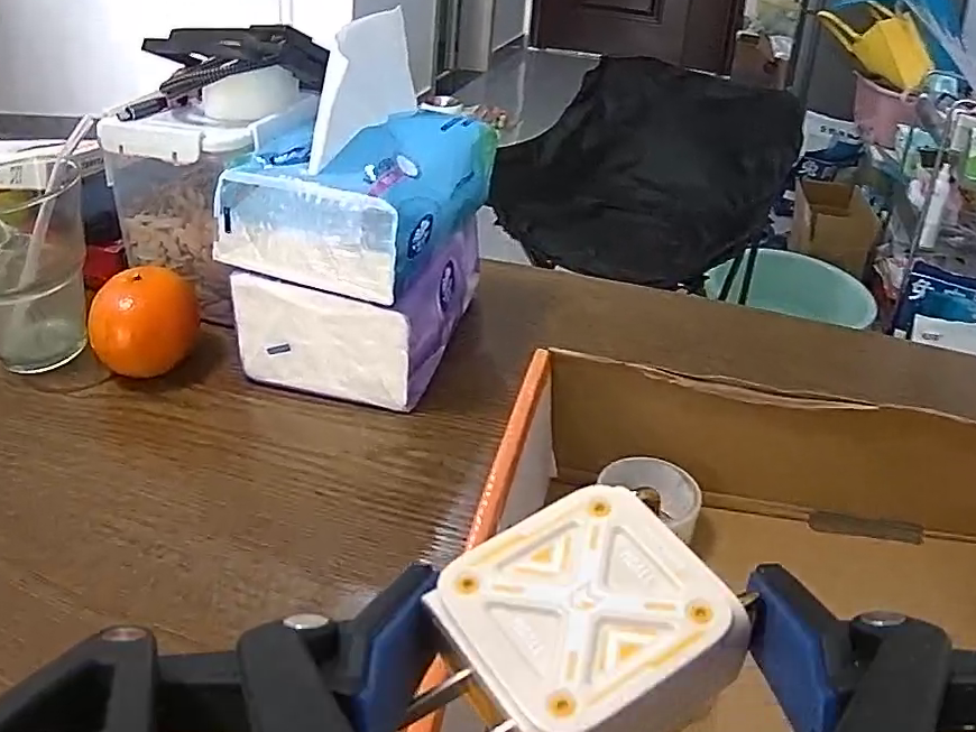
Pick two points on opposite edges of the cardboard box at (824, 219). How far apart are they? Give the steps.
Real size ≈ 22.9 cm
Endpoints: (795, 208), (875, 239)
Apparent size = √((875 − 795)² + (239 − 208)²) = 86 px
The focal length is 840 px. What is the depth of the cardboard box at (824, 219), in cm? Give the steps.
Distance from the camera = focal length × real size ÷ apparent size = 840 × 22.9 ÷ 86 = 223.7 cm
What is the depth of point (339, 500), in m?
0.364
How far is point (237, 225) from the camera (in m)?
0.376
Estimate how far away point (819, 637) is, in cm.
10.9
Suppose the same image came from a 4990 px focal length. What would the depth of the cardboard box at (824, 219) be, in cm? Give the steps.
Distance from the camera = focal length × real size ÷ apparent size = 4990 × 22.9 ÷ 86 = 1328.7 cm
